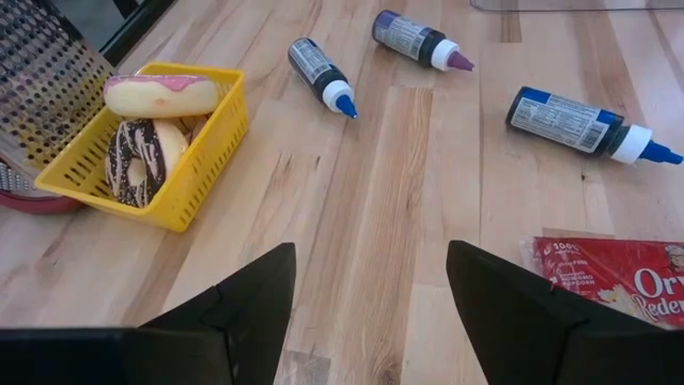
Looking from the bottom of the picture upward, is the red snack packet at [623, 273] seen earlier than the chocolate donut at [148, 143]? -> yes
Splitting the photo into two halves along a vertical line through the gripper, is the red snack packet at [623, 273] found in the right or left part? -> right
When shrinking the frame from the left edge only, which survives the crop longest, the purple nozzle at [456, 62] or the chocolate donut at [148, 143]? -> the purple nozzle
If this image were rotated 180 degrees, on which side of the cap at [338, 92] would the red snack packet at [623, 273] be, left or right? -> left
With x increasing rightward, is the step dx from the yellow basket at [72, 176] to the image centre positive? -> yes
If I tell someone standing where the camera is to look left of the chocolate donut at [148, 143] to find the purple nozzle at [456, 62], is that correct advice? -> no
